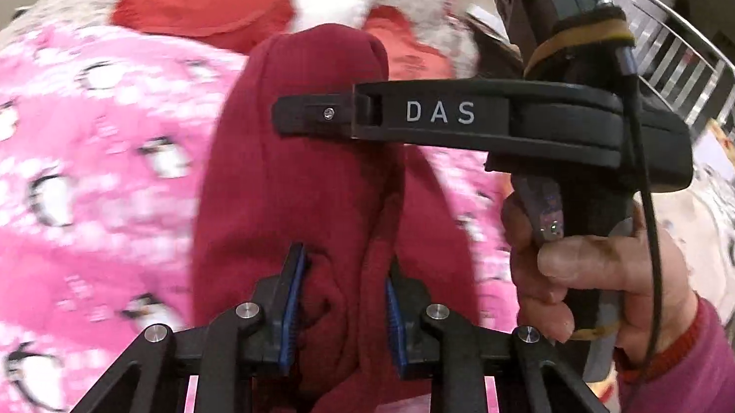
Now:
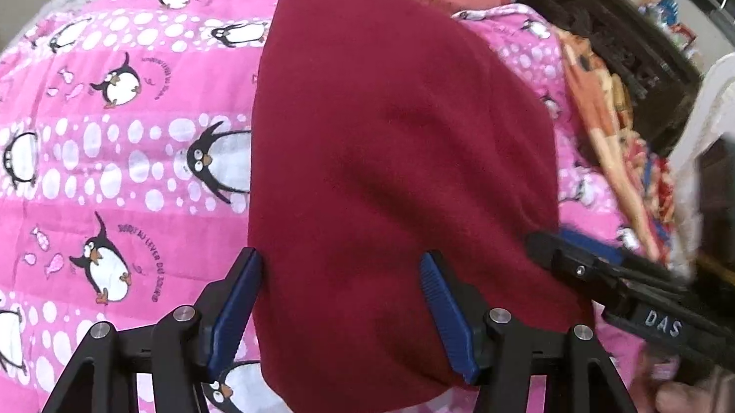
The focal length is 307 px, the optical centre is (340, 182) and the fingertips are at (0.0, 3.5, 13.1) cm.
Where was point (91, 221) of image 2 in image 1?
[141, 280]
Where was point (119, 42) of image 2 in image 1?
[159, 109]
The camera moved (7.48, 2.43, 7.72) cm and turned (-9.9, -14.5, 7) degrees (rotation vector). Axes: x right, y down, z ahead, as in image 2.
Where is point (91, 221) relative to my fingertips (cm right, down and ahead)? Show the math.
Same point in image 1: (141, 280)
Lens distortion: too large to triangulate
Estimated depth ≈ 15.3 cm
Right of the camera ≈ -16.6 cm
Down from the camera ≈ 2.6 cm
From the fingertips = (right, down, depth) - fingertips = (-16.6, 2.6, 15.3) - (0.0, 3.5, 13.1) = (-16.6, -0.9, 2.2) cm
Between the fingers? no
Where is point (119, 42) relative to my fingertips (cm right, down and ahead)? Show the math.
Same point in image 1: (159, 109)
Lens distortion: too large to triangulate
Estimated depth ≈ 19.4 cm
Right of the camera ≈ -19.1 cm
Down from the camera ≈ -12.1 cm
From the fingertips = (right, down, depth) - fingertips = (-19.1, -12.1, 19.4) - (0.0, 3.5, 13.1) = (-19.1, -15.6, 6.3) cm
Between the fingers? no
